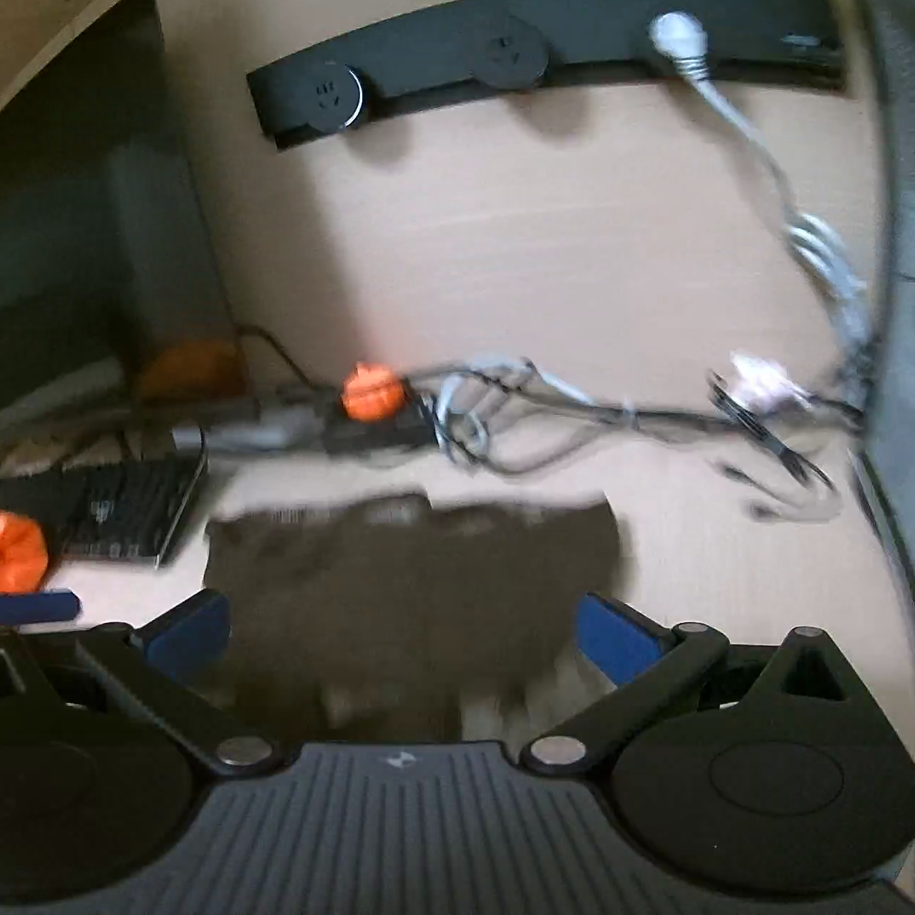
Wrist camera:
Operator: Would a rightward swipe starting at the dark monitor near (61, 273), as seen by the camera, head toward the orange plug?
Robot: Yes.
Operator: To close the gap between the dark monitor and the orange plug by moving only the dark monitor, which way should the arm slide it in the image, left or right?
Robot: Right.
Operator: For the shortest reach from an image edge to the black computer keyboard near (117, 509), should the arm enter from the left or right edge?
Robot: Left.
Operator: Which half, bottom or top, does the black computer keyboard near (117, 509) occupy after the frame is given a three-quarter turn clockwise?
Robot: Bottom.
